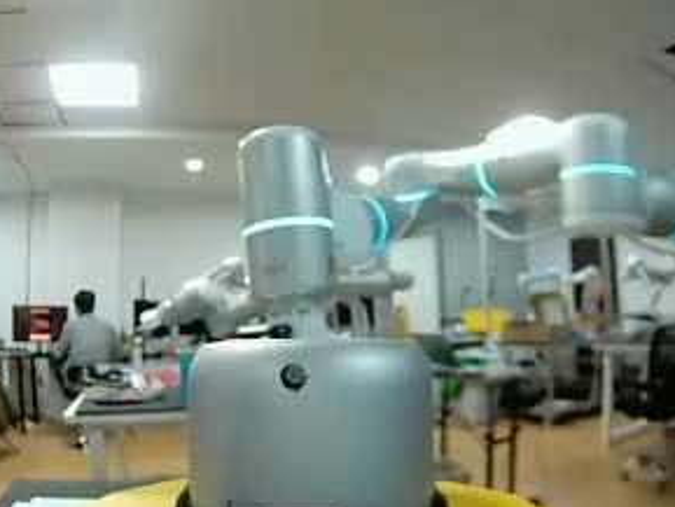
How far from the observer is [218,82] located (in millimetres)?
3219

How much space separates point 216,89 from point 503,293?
11.366 feet

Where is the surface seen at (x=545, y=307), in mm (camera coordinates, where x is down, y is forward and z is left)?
(481, 4267, -1918)

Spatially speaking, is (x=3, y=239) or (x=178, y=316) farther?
(x=3, y=239)

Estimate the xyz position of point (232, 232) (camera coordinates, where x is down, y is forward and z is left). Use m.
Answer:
(-0.218, 4.990, 1.073)

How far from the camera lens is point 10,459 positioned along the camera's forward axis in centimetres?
285.5

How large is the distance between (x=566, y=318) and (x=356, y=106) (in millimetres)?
2603

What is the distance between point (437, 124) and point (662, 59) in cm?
197.8

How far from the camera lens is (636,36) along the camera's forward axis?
97.02 inches

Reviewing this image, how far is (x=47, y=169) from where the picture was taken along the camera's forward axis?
4.152 meters

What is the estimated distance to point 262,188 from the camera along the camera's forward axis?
516 millimetres

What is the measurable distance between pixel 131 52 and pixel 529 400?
4145mm

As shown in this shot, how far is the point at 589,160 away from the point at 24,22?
2779 mm

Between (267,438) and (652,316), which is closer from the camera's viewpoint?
(267,438)

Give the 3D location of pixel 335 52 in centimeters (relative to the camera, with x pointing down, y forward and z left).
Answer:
(-126.0, 292.5, 0.9)

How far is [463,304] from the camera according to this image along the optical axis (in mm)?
4995

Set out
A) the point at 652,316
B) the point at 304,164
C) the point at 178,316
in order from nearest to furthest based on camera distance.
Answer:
the point at 304,164, the point at 178,316, the point at 652,316

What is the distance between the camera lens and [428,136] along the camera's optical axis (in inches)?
170.25

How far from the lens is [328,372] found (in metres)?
0.078

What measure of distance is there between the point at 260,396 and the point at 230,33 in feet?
9.603

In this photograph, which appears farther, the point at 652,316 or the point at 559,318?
the point at 559,318

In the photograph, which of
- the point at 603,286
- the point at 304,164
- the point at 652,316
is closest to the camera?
the point at 304,164

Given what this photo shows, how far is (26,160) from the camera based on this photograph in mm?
3841
